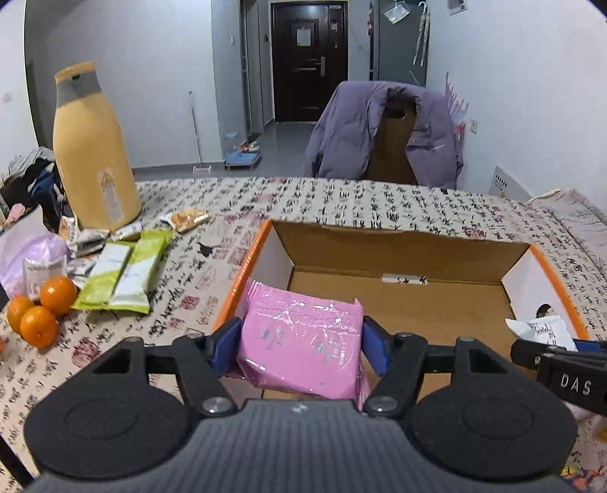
Need to know if the surface at (492, 65) is further from the camera than the surface at (244, 235).
[A] Yes
[B] No
[A] Yes

Given the surface at (469, 49) and the surface at (206, 49), return the one farther from the camera.
[A] the surface at (206, 49)
[B] the surface at (469, 49)
[A] the surface at (206, 49)

Compute the norm of the vector from the surface at (321, 10) to the surface at (492, 65).
[A] 338 centimetres
[B] 198 centimetres
[C] 579 centimetres
[A] 338 centimetres

Along the viewing direction, how far away is the surface at (354, 156)?
[A] 102 centimetres
[B] 65 centimetres
[A] 102 centimetres

What distance is the surface at (250, 54) from the camera at?
[A] 293 centimetres
[B] 545 centimetres
[A] 293 centimetres

Give me the range from the camera to the surface at (321, 10).
[A] 1397 centimetres
[B] 310 centimetres
[C] 146 centimetres
[D] 658 centimetres
[B] 310 centimetres

